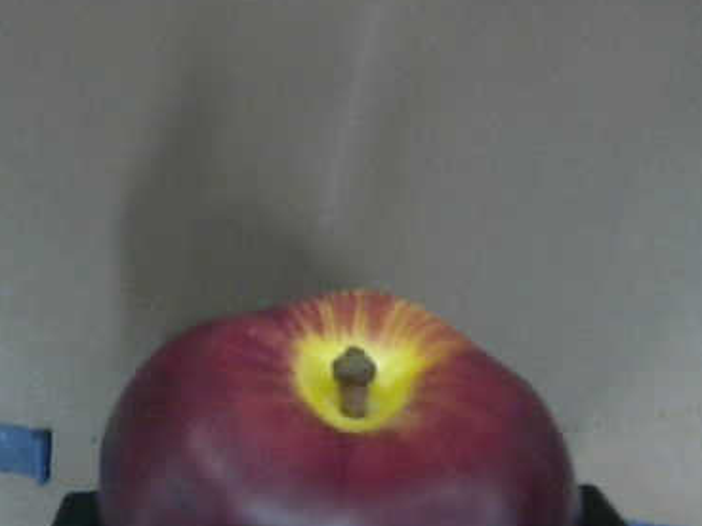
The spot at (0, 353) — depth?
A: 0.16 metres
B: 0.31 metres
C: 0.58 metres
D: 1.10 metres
A
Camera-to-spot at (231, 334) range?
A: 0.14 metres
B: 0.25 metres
A
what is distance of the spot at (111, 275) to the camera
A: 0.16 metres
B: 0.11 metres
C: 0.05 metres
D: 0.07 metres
A
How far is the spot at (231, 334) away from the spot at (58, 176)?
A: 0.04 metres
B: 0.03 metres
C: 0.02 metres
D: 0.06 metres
A
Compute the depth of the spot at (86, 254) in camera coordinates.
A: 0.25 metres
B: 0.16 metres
B
